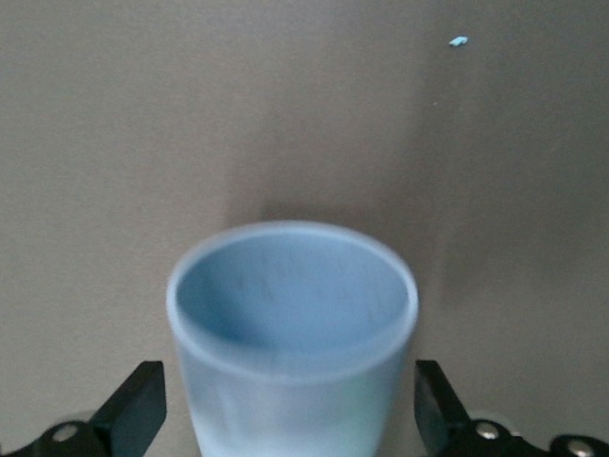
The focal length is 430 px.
### What's the 3D distance point (208, 159) to point (52, 443)? (Unit: m) Tell me briefly.
Around 0.126 metres.

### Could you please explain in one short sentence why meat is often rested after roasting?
Resting helps the meat keep more of its juices when it is cut.

### point (533, 391) further than 0.41 metres from cam
No

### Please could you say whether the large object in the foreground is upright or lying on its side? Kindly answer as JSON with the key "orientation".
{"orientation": "upright"}

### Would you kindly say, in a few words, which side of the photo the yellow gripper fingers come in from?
They're black, from both lower sides

### What depth does the camera see point (28, 237) at? (Unit: m) Tell me briefly.
0.202 metres from the camera.

### Which has more distance from the camera: the cup at (290, 312) or point (52, 443)? Tell me briefly.
The cup at (290, 312), I'd say.

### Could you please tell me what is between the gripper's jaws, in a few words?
A light blue cup

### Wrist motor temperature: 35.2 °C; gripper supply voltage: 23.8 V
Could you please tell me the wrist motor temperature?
The wrist motor temperature is 35.2 °C.

